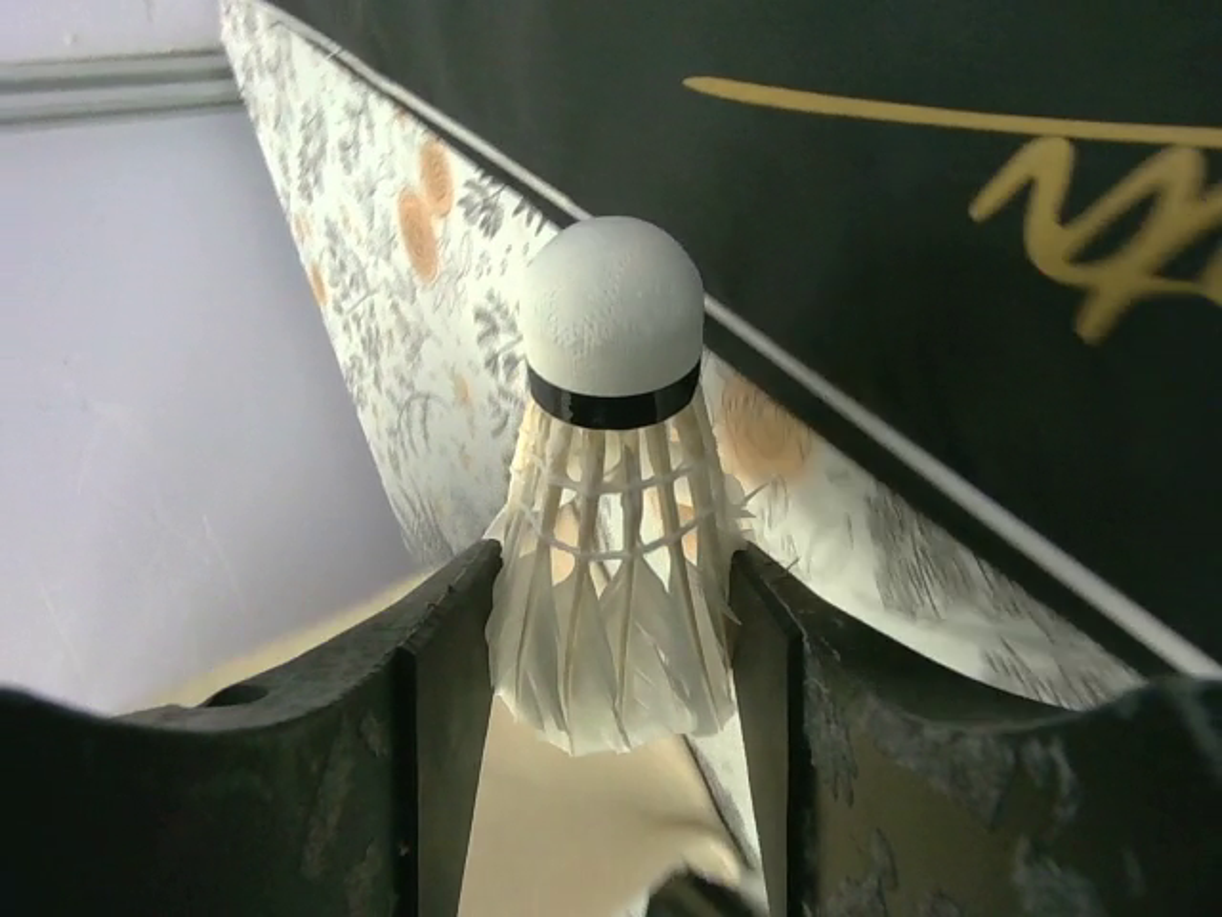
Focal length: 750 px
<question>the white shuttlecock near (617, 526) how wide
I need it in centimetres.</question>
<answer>roughly 3.8 centimetres</answer>
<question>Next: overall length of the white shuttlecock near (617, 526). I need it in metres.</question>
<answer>roughly 0.089 metres</answer>
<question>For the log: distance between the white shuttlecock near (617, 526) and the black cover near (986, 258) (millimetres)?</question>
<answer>roughly 67 millimetres</answer>
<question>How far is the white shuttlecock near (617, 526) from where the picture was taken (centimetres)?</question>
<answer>roughly 12.5 centimetres</answer>
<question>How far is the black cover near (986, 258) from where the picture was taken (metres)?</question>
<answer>roughly 0.098 metres</answer>
